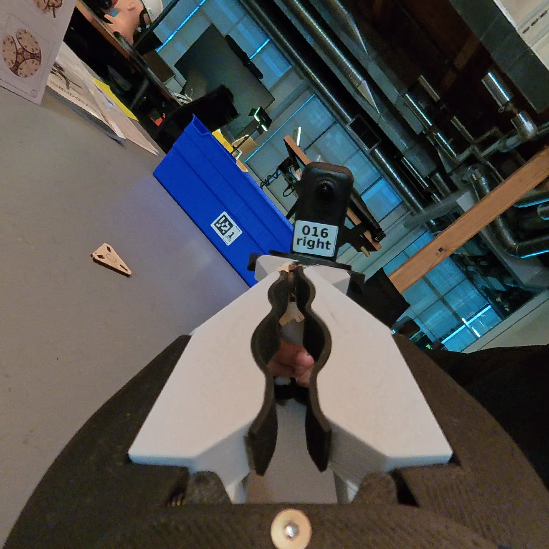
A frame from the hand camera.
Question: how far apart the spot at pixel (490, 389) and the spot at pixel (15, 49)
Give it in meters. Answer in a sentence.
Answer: I get 0.533 m.

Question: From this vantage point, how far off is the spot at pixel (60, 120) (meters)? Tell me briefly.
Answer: About 0.378 m from the camera.

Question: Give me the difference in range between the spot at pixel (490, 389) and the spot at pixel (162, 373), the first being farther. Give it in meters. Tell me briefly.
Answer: About 0.238 m.

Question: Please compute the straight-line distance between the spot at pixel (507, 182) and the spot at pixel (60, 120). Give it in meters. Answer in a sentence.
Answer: They're about 3.157 m apart.

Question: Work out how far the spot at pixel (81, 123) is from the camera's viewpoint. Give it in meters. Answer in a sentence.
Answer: I'd estimate 0.422 m.

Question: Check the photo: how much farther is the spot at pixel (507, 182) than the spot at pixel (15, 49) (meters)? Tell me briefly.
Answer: by 2.339 m

